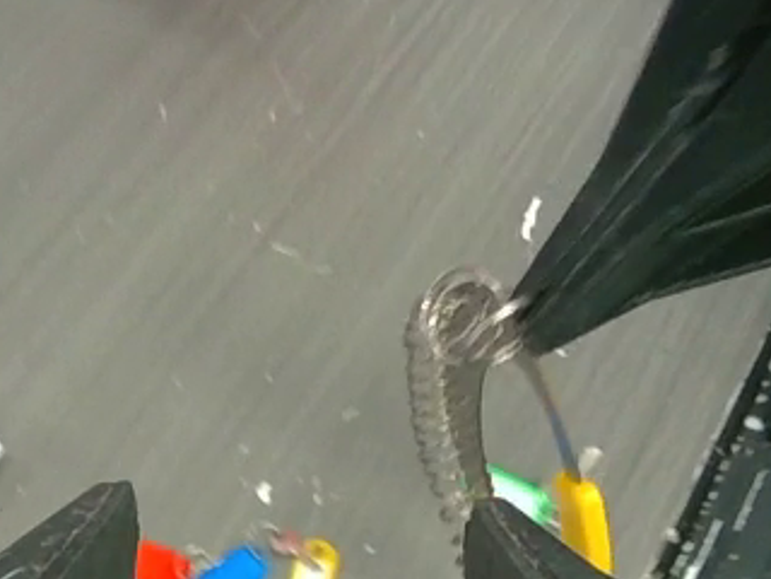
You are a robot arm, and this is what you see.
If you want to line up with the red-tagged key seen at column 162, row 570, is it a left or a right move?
Left.
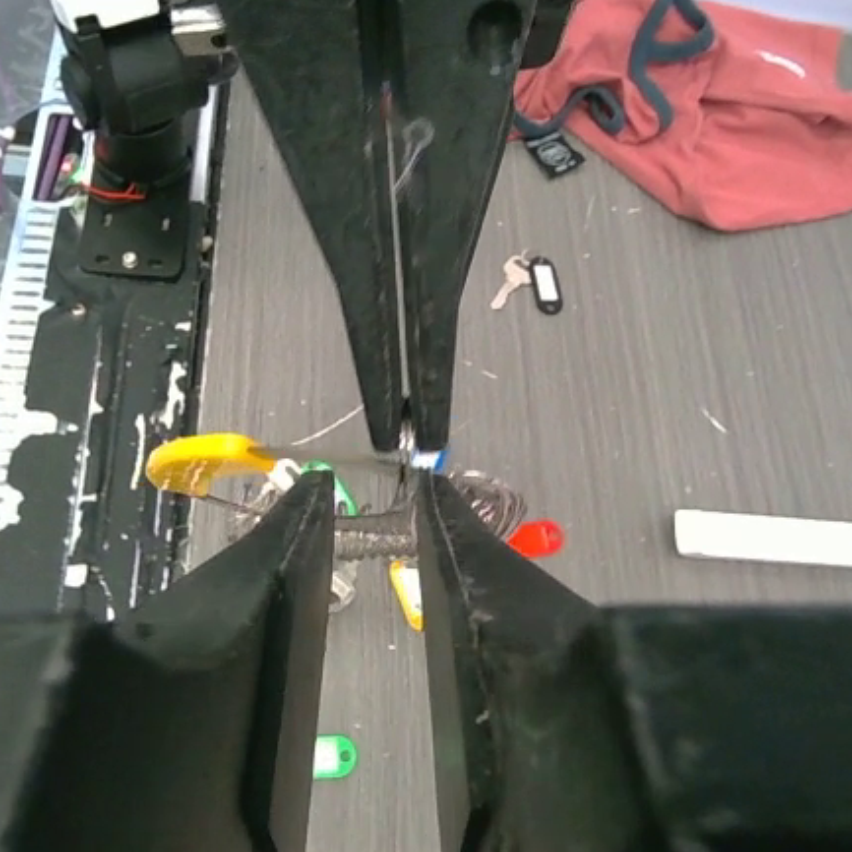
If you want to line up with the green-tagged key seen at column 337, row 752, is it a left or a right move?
Left.
